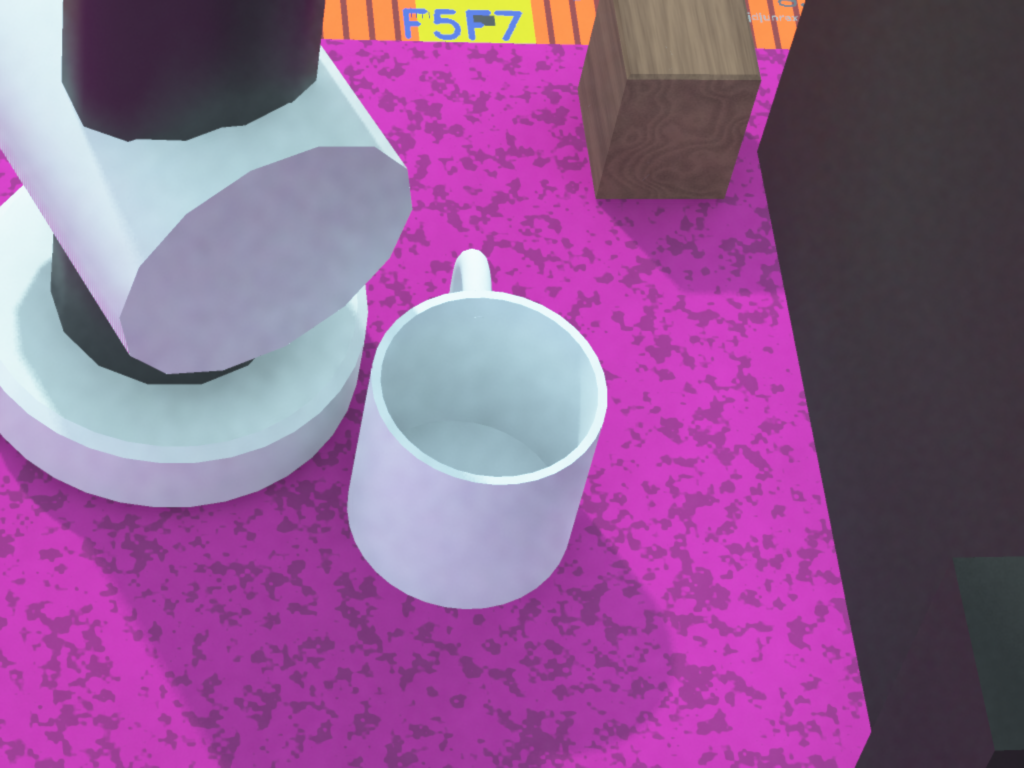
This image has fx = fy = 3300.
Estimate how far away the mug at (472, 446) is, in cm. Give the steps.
Real size ≈ 10.9 cm
Edge pixels: (427, 602), (516, 296)
Size in pixels = √((516 - 427)² + (602 - 296)²) = 319 px
Depth = focal length × real size / size in pixels = 3300 × 10.9 / 319 = 112.8 cm
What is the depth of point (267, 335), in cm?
108.8
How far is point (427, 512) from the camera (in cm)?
108.8
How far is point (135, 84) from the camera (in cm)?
100.0
